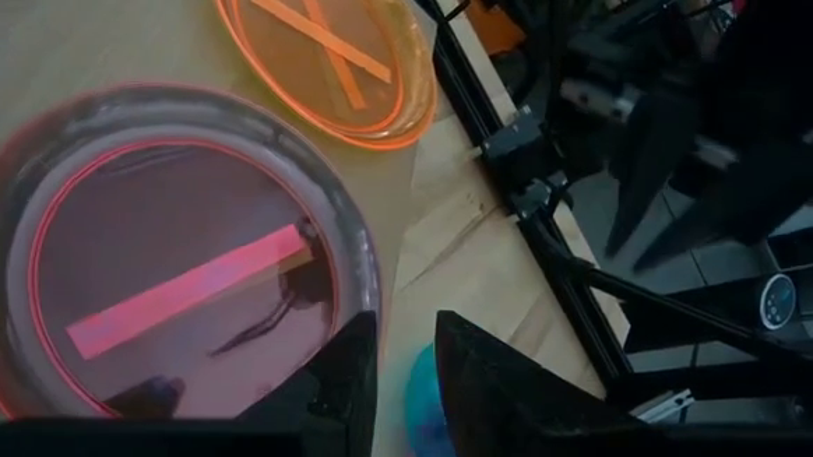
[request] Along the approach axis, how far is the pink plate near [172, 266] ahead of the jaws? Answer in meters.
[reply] The pink plate near [172, 266] is 0.061 meters ahead.
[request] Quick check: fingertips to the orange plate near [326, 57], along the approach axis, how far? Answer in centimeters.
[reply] Approx. 19.5 centimeters.
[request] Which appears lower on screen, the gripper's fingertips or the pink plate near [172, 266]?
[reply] In the 2D image, the gripper's fingertips appear lower than the pink plate near [172, 266].
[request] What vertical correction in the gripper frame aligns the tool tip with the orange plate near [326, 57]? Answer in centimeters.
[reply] It's 7.4 centimeters up in the gripper's frame.
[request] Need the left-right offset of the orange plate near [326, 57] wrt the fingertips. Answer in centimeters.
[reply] Maybe 3.7 centimeters left.
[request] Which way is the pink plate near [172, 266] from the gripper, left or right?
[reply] Easy: left.
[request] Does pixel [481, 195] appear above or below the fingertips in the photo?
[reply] Pixel [481, 195] appears above the fingertips in the photo.
